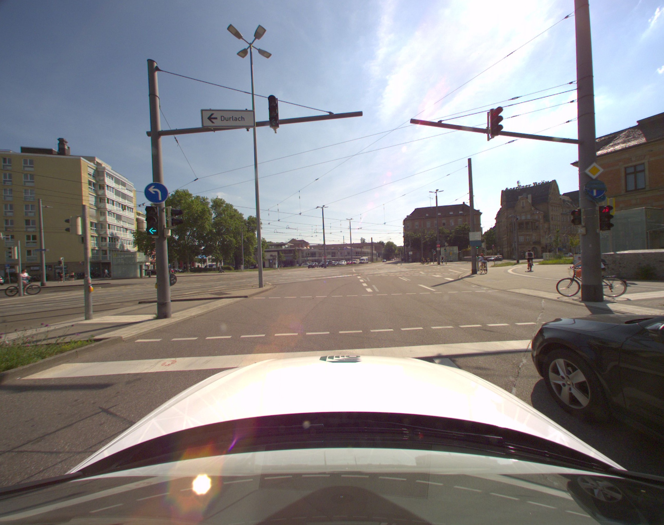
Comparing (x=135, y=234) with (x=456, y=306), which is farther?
(x=135, y=234)

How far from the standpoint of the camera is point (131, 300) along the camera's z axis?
39.1 ft

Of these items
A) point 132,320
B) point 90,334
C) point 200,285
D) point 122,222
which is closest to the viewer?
point 90,334

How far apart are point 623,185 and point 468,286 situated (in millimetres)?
23928

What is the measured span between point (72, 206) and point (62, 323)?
2290 inches

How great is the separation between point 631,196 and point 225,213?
235ft

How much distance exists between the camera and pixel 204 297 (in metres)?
11.2

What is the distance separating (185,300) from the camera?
10804 mm

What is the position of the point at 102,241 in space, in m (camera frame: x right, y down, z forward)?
(-49.80, -4.13, 52.92)

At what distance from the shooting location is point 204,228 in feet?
196

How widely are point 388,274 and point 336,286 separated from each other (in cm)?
1130

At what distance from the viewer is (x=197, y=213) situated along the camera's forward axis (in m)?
54.8

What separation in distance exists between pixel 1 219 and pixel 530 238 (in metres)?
125

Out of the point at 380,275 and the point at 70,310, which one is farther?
the point at 380,275

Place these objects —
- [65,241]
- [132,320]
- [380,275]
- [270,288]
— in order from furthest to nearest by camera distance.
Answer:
[65,241] → [380,275] → [270,288] → [132,320]

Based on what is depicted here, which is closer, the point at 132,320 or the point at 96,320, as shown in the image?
the point at 132,320

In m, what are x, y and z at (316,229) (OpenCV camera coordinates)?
(-3.14, -4.85, 38.06)

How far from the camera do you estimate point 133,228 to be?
215ft

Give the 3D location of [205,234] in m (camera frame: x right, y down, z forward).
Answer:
(-31.73, -6.36, 60.28)

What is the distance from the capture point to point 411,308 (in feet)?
26.1

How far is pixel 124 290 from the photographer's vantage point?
59.4 ft

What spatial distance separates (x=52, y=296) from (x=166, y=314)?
15022 millimetres

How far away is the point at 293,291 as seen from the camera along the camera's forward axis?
13.3 meters
